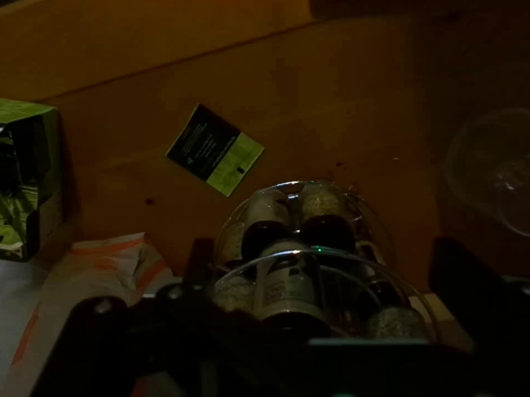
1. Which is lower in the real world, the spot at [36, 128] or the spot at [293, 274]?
The spot at [36, 128].
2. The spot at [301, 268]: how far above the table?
About 7.0 in.
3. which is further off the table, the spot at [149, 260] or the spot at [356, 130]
The spot at [149, 260].
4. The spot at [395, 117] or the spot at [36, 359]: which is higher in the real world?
The spot at [36, 359].
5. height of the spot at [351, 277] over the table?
About 5.3 in.
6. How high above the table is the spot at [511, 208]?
About 1.3 in.
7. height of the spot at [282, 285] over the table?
About 7.7 in.
